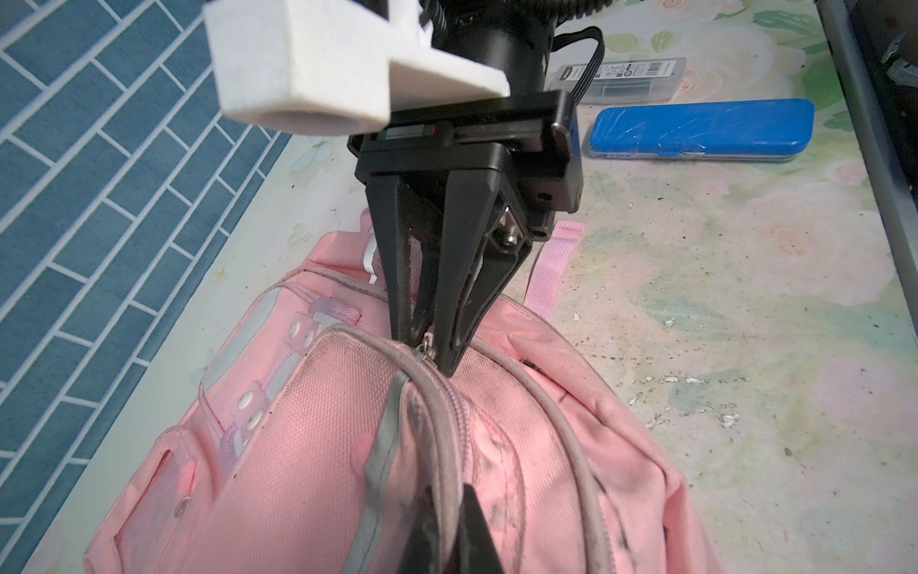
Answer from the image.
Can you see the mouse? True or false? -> false
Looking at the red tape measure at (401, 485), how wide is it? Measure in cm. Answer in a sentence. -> I don't see the red tape measure anywhere in the frame.
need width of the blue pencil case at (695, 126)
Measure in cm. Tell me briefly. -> Just about 5.1 cm.
